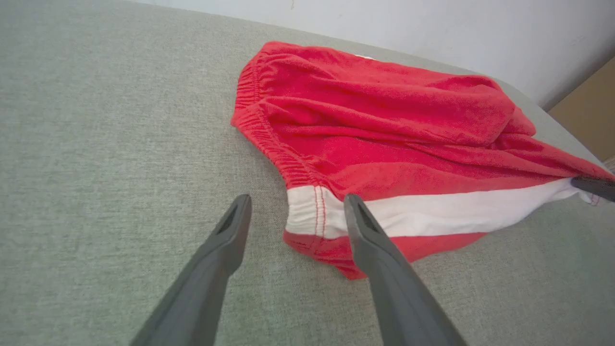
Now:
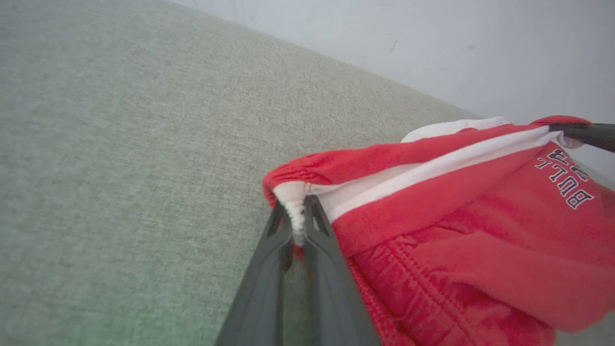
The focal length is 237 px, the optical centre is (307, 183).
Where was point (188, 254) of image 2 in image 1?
[123, 102]
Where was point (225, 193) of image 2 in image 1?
[141, 80]
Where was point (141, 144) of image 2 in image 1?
[86, 65]
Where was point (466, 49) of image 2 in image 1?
out of view
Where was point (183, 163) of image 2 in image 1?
[114, 70]
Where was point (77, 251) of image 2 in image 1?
[62, 105]
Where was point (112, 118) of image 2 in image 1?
[66, 56]
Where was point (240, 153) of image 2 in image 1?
[150, 64]
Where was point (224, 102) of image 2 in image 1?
[136, 43]
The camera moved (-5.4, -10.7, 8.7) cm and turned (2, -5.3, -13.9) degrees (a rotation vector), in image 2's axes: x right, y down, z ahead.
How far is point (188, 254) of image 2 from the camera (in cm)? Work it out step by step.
Same point in image 1: (123, 102)
Lens distortion: too large to triangulate
Depth by eye ≈ 8.9 cm
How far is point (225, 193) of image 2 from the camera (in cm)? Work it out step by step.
Same point in image 1: (141, 80)
Lens distortion: small
With the camera's turn undone = (141, 80) rotated by (-2, 5.3, 13.9) degrees = (200, 63)
Shift in y = 63 - 193 = -130 px
Pixels from centre = 63 - 183 = -120 px
Depth = (focal length * move down - pixels from centre * move ahead) / shift = (237 * (-10.7) - (-120) * 8.7) / (-130) = (-2535.9 - (-1044)) / (-130) = -1491.9 / (-130) = 11.5 cm
